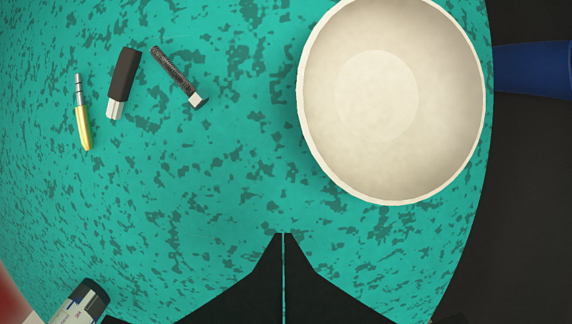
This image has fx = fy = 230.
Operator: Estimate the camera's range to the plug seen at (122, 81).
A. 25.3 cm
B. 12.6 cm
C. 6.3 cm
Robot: B
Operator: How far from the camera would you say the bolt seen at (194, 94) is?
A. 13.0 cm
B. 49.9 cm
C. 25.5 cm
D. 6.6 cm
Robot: A
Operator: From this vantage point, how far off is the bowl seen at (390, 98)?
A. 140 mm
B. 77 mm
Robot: A
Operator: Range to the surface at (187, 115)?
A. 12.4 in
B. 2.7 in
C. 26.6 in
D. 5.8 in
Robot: D
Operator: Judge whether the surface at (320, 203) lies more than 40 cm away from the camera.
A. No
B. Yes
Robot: A
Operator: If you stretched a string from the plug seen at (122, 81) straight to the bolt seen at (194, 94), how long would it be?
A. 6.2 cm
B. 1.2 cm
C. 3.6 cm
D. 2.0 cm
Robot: A
